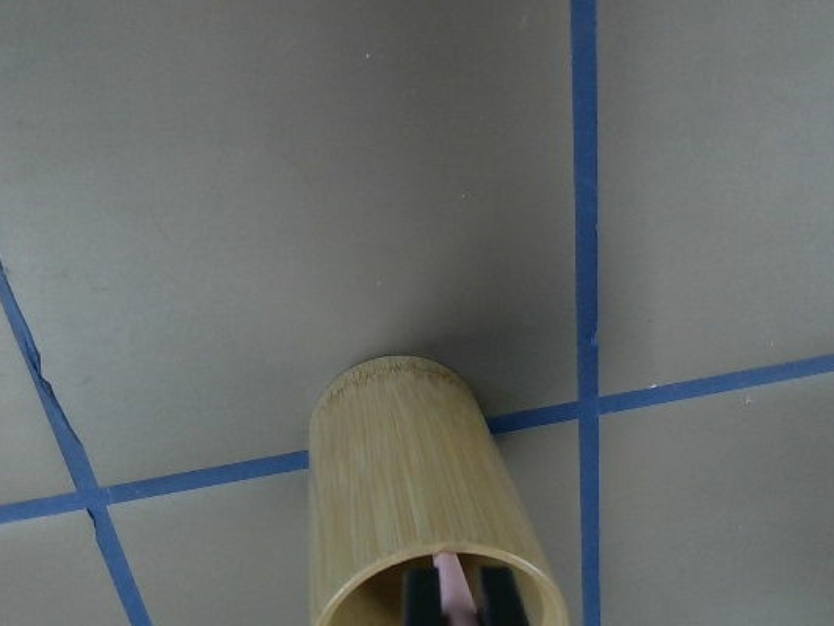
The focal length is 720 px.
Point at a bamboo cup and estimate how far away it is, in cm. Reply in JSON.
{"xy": [411, 484], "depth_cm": 22.5}
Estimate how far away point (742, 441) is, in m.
0.369
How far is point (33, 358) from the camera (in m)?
0.306
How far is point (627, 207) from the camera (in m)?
0.307
